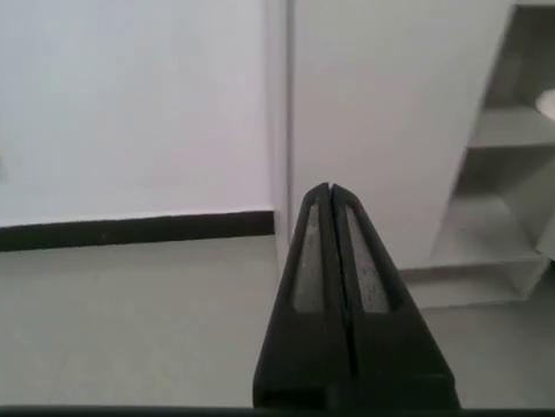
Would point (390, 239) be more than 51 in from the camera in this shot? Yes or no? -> no
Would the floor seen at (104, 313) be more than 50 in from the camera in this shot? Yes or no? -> no
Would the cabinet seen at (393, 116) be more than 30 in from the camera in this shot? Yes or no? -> no
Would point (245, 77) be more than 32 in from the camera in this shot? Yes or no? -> no
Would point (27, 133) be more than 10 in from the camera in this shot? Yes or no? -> yes
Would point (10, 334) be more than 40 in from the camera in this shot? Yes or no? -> no
